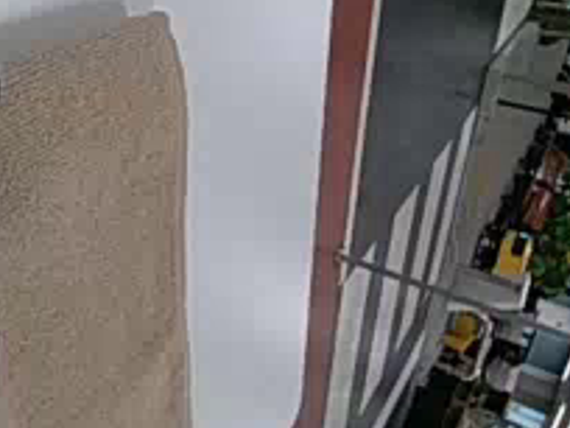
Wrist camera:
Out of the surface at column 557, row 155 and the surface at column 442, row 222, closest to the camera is the surface at column 442, row 222.
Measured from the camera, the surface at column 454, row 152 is 5.95 m away.
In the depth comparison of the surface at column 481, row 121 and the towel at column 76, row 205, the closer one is the towel at column 76, row 205.
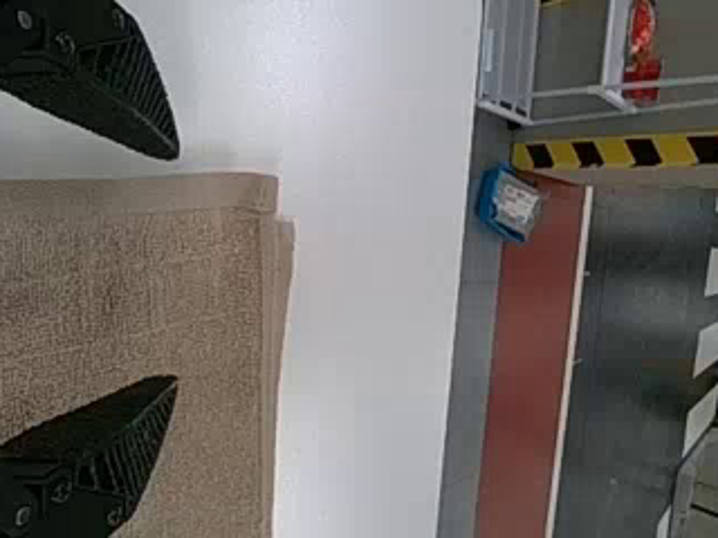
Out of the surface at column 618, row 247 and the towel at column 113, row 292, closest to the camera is the towel at column 113, row 292.
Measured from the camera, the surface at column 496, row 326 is 2.21 m away.
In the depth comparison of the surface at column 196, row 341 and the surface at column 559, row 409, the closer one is the surface at column 196, row 341.
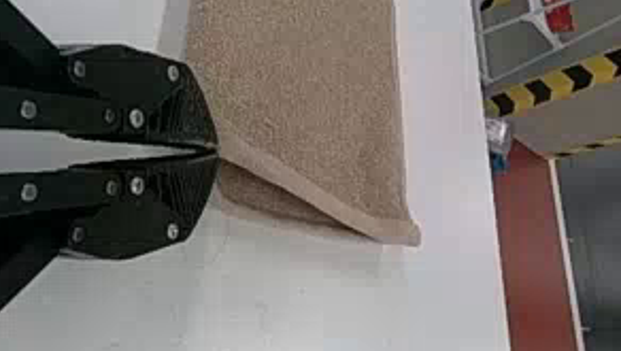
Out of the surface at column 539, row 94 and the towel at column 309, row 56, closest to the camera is the towel at column 309, row 56.
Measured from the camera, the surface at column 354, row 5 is 0.34 m away.
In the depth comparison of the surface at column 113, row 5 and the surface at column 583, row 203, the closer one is the surface at column 113, row 5.
